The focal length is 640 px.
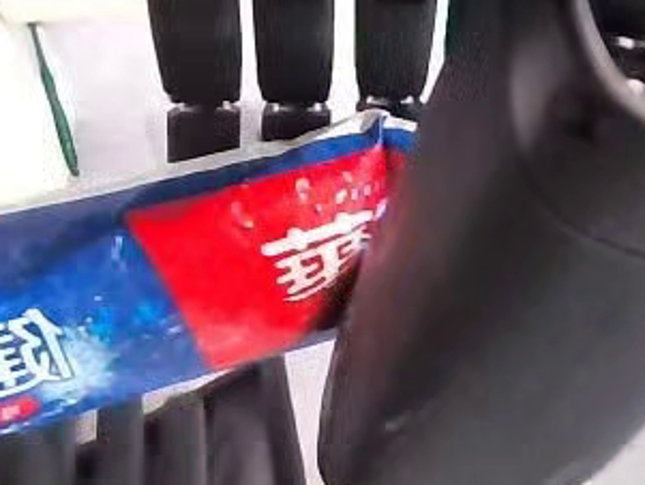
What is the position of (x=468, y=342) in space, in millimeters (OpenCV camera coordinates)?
(14, 10, 64)

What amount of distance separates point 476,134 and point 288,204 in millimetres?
55

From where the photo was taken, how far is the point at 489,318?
6.1 centimetres

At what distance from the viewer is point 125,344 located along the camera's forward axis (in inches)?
4.20

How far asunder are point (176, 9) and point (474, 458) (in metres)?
0.092

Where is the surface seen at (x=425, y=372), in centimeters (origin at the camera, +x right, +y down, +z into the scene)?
(1.1, 1.3, 7.0)

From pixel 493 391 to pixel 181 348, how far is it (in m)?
0.059

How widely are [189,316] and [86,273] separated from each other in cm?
1.7

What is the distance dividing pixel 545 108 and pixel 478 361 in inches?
1.08

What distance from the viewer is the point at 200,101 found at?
13.1cm

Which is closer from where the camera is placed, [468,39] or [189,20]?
[468,39]

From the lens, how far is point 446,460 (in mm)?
77

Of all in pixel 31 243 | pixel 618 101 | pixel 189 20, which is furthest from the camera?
pixel 189 20

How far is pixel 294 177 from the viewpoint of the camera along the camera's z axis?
4.19 inches

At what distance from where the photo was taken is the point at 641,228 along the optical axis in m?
0.049

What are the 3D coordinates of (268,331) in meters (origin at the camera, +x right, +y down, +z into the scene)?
(-0.009, 0.015, 0.113)

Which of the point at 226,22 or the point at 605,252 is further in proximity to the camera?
the point at 226,22

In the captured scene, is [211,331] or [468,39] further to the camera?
[211,331]

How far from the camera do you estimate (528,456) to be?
2.85 inches

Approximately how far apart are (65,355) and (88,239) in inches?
0.73

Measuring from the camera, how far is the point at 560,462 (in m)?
0.072

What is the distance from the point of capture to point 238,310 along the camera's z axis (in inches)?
4.35

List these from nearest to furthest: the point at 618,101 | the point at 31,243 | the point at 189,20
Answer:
the point at 618,101
the point at 31,243
the point at 189,20
